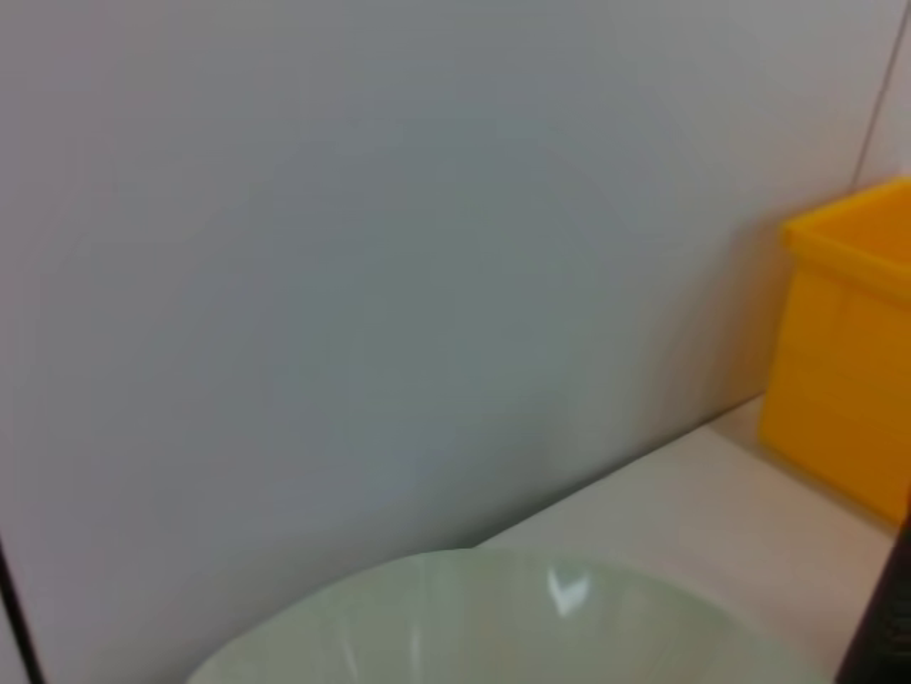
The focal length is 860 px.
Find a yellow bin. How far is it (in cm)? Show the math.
Position in the image: (836, 412)
Edge pixels: (835, 204), (835, 486)
Size in pixels = 486 - 204 = 282 px
Physical size: about 12.9 cm
Distance from the camera = focal length * physical size / size in pixels = 860 * 12.9 / 282 = 39.3 cm
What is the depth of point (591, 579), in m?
0.290
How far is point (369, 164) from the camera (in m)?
0.255
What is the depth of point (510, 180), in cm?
29.2
